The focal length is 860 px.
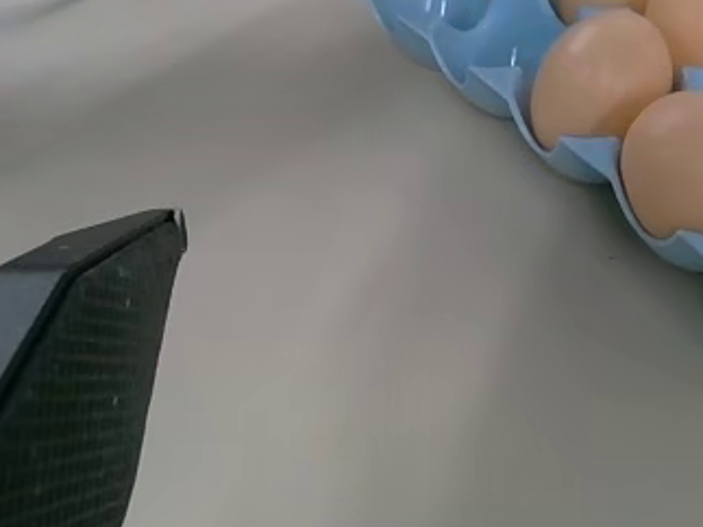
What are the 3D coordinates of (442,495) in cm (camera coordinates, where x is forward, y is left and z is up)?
(21.4, -2.2, -5.6)

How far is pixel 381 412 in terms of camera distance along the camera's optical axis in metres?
0.234

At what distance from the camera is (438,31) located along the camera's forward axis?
324mm

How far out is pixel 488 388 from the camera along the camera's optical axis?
9.10 inches

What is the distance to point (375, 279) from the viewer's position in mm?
266

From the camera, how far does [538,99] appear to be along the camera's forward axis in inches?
10.69

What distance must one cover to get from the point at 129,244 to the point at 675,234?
18.6cm

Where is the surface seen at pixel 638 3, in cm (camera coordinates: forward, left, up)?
(29.9, -10.5, 9.5)

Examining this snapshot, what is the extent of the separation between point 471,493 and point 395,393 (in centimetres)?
3.6

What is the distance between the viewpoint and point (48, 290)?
2.99 inches

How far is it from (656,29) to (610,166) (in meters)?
0.054

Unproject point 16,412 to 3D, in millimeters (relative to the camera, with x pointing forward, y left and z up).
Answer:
(67, 24, -11)

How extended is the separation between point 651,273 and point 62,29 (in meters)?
0.308

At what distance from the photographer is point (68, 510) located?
2.94 inches

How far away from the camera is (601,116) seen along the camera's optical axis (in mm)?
259

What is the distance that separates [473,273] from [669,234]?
0.192 ft

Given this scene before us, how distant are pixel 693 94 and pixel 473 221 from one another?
3.09 inches

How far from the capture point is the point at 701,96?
241mm
